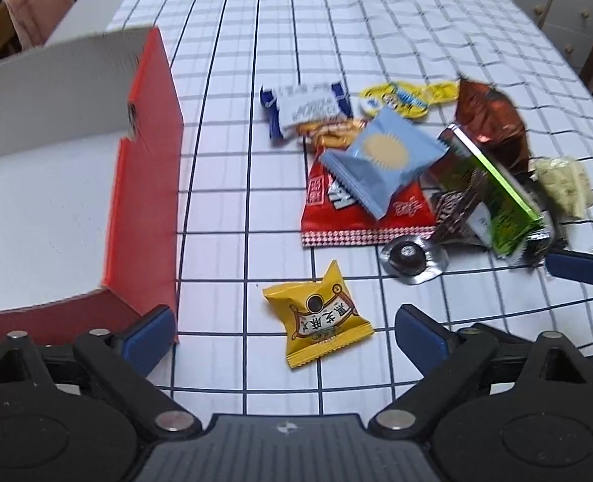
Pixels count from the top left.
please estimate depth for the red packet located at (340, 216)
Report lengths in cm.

26.3 cm or so.

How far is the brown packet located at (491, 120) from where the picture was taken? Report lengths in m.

About 0.252 m from the camera.

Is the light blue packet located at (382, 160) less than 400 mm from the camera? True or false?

True.

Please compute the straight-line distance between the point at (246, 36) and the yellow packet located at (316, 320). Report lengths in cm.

Just about 34.3 cm.

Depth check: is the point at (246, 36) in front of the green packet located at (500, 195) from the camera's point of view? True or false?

False.

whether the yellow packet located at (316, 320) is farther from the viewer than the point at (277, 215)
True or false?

False.

